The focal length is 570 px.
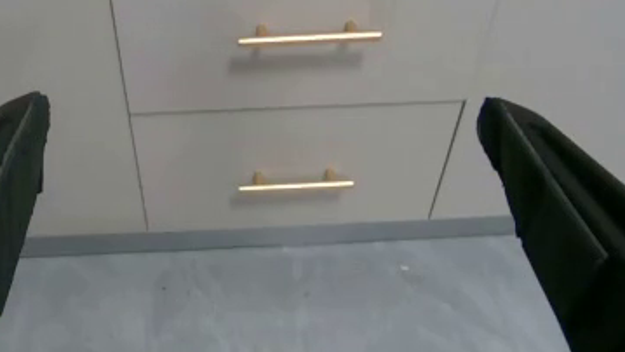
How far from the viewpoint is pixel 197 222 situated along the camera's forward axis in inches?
33.53

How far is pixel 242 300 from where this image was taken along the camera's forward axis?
83.3cm

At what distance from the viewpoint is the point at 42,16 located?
56.2 centimetres

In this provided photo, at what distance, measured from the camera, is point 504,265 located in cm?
92.4

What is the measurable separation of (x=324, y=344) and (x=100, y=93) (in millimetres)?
450

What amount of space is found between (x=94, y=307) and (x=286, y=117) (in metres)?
0.392

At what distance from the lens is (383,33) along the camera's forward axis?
0.657 m

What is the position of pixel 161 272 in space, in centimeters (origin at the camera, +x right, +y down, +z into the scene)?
(-22.9, 14.6, 84.7)

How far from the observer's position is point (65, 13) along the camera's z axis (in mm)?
563

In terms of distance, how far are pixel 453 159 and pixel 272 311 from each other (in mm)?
331

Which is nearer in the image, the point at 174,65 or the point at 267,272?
the point at 174,65

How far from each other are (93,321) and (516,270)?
0.628 metres

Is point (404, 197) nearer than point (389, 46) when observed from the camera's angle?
No

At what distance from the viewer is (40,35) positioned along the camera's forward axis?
1.894 ft

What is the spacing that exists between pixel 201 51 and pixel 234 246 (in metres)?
0.368

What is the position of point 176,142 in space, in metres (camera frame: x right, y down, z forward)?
(-0.177, -0.043, 0.721)

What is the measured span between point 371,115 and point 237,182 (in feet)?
0.673

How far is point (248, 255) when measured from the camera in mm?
879

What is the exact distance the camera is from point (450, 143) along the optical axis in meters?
0.803

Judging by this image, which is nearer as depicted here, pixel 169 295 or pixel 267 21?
pixel 267 21

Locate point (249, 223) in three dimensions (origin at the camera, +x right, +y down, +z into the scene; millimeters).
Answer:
(-98, 73, 876)
